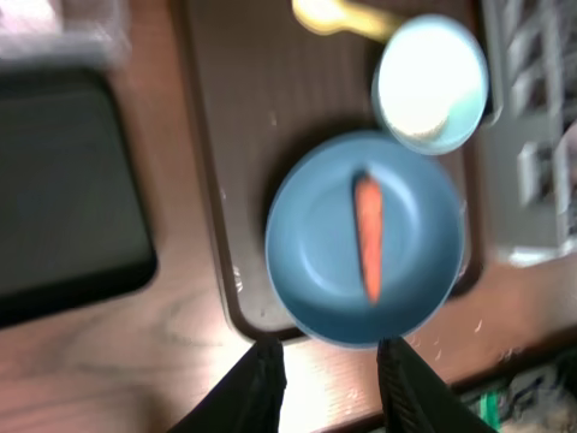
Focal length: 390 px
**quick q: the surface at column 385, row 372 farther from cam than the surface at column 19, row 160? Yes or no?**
No

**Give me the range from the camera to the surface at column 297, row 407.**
Its depth is about 41.7 cm.

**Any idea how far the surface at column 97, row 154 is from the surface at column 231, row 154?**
Just about 11.3 cm.

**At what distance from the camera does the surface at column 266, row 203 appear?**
Maybe 38.7 cm.

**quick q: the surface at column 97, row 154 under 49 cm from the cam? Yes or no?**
Yes

